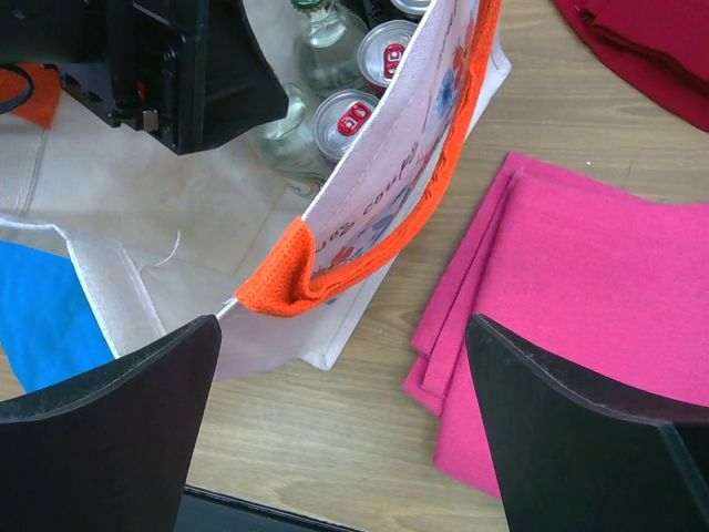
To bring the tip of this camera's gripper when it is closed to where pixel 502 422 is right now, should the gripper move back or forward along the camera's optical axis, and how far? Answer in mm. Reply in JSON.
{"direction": "back", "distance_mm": 36}

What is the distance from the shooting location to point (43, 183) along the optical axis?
8.88 inches

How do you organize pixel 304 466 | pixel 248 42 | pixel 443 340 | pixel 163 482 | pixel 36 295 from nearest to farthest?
pixel 163 482 < pixel 248 42 < pixel 443 340 < pixel 304 466 < pixel 36 295

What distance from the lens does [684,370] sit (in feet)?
1.046

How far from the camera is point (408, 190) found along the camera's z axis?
0.969ft

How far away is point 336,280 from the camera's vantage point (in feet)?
0.653

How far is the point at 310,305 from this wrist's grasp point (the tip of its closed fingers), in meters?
0.034

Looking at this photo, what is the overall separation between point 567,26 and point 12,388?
688 millimetres

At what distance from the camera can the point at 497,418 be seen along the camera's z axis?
0.380ft

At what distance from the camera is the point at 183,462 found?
0.118 m

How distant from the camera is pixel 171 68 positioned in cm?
17.2

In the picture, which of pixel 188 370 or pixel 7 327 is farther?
pixel 7 327

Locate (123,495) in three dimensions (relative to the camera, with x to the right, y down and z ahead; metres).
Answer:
(-0.048, 0.047, 0.089)

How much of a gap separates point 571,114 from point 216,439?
0.451 m

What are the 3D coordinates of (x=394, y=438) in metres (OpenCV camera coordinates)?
(0.033, 0.149, 0.379)

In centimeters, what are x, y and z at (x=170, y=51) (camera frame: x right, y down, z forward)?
(-7.4, -8.5, 16.9)

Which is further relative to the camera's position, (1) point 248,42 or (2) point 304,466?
(2) point 304,466

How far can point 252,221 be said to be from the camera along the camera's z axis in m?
0.421

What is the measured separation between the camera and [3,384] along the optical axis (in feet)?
1.552

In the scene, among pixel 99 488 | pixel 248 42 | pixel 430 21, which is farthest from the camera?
pixel 248 42

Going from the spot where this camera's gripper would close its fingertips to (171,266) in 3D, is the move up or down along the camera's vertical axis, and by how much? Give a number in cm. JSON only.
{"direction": "up", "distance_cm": 2.0}

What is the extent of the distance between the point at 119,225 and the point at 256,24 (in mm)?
182

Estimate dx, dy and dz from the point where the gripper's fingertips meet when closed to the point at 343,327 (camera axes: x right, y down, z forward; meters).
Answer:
(-0.006, 0.035, 0.252)

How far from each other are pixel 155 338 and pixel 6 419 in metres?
0.126

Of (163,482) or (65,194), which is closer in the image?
(163,482)

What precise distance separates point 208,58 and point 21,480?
178 mm

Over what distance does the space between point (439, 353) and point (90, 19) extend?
0.983ft
